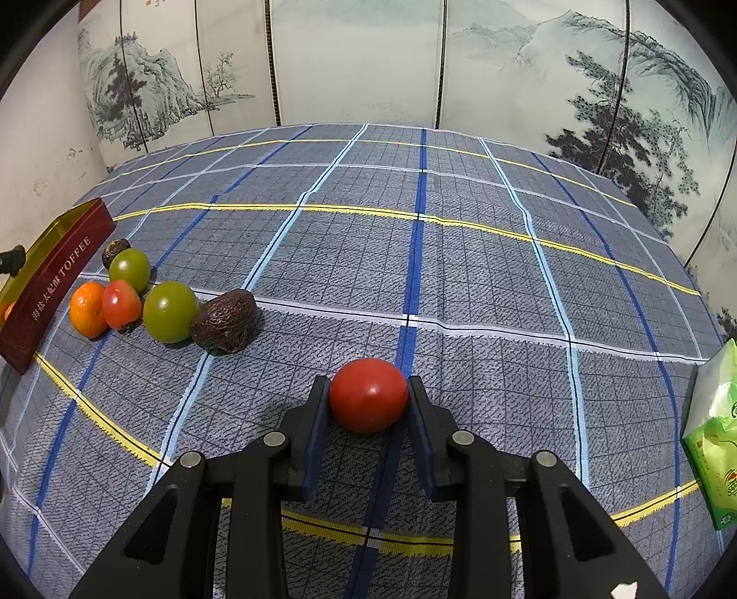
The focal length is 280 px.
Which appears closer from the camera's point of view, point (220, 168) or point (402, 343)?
point (402, 343)

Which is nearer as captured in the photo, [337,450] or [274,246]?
[337,450]

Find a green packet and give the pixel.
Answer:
(714,437)

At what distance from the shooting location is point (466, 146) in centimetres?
37.4

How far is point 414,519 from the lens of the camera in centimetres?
9.0

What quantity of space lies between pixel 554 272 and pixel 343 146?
32.0 cm

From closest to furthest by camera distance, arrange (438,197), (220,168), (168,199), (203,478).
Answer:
(203,478), (438,197), (168,199), (220,168)

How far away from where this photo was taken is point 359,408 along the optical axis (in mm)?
101

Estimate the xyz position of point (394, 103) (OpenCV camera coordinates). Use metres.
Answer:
(0.083, -0.603, 0.654)

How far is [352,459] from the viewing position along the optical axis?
10.8 centimetres

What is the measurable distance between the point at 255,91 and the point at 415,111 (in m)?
0.549

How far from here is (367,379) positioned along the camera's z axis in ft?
0.340

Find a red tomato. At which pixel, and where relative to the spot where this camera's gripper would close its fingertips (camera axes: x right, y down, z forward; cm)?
(369, 394), offset (0.0, -0.7, -2.8)

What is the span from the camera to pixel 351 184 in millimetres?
264

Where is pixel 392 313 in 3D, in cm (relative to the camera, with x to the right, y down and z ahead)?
(1.5, 0.0, 15.8)

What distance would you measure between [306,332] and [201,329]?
5.7 centimetres

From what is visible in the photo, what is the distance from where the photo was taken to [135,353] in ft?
0.455

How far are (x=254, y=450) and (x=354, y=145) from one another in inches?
15.68

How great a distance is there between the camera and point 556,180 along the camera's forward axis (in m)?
0.317
